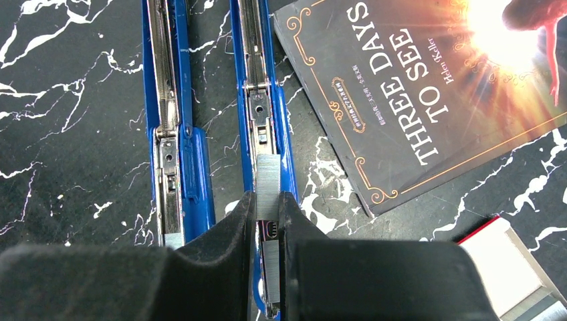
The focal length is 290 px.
<question>how far is the point at (162, 163) from the point at (286, 122) in real life</question>
<answer>Looks like 8.1 cm.</answer>
<question>please estimate depth for the point at (162, 163)</question>
<answer>Approximately 17.2 cm.</answer>
<question>How far away from the viewer does the point at (286, 122) sit?</question>
<answer>Roughly 19.0 cm from the viewpoint.</answer>
